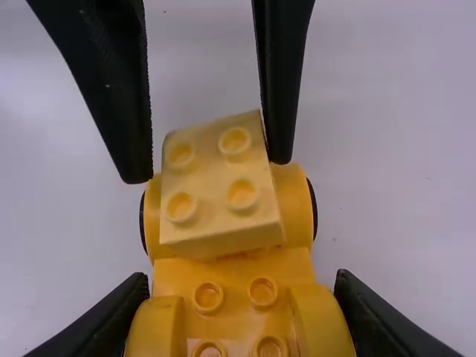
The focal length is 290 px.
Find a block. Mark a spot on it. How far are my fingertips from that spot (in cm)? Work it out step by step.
Where the fingertips would meet: at (241, 288), depth ~ 9.5 cm
Block: at (220, 210), depth ~ 8.0 cm
Forward = object depth - fingertip depth = 8.0 - 9.5 = -1.5 cm
Right of the fingertips ~ -0.6 cm
Down from the fingertips ~ -2.7 cm
Straight-line distance = sqrt(forward**2 + right**2 + down**2) = sqrt((-1.5)**2 + (-0.6)**2 + (-2.7)**2) = 3.1 cm
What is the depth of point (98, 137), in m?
0.163
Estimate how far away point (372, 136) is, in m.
0.152
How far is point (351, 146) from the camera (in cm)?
14.8
